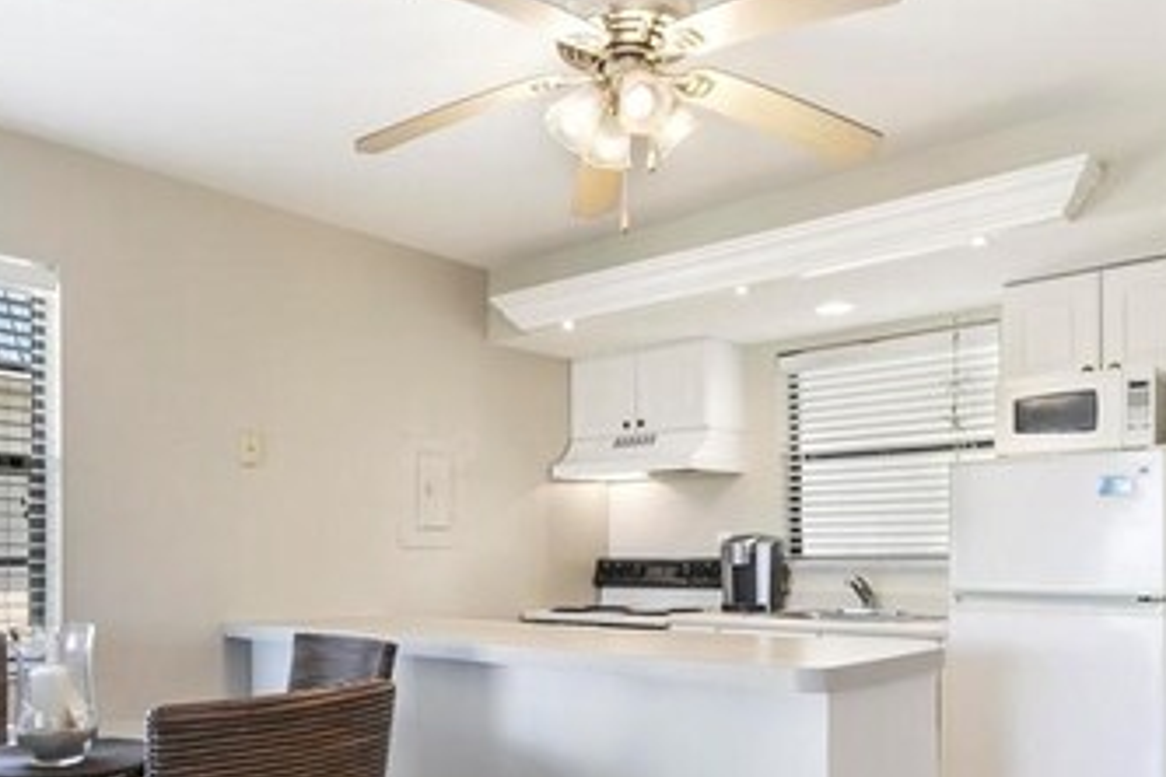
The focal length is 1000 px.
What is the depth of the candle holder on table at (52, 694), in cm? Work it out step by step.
Edges: (53, 624), (52, 764)
Real size ≈ 29.2 cm
Apparent size = √((53 − 52)² + (764 − 624)²) = 140 px
Depth = focal length × real size / apparent size = 1000 × 29.2 / 140 = 208.6 cm
